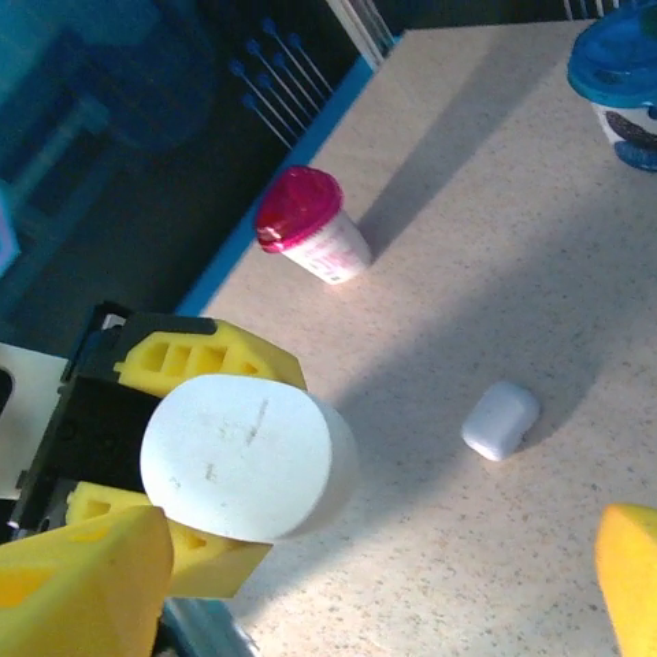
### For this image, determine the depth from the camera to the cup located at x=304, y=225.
50.6 cm

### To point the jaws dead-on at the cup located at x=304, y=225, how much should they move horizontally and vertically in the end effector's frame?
Left 6.9 cm, down 6.0 cm

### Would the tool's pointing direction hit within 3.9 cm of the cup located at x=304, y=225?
No

